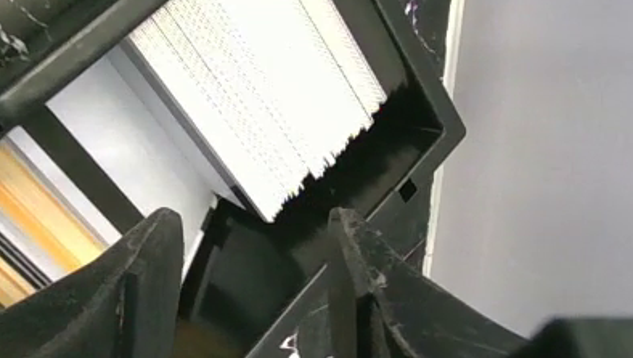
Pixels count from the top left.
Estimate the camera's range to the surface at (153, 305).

11.3 centimetres

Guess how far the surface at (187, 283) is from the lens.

25.4 centimetres

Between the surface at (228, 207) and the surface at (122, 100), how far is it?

5.8 centimetres

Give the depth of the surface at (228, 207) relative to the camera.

27.1 centimetres

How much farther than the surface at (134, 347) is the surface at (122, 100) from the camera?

14.7 centimetres

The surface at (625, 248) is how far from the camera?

33.0 centimetres

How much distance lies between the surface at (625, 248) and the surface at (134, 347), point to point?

28.6 centimetres

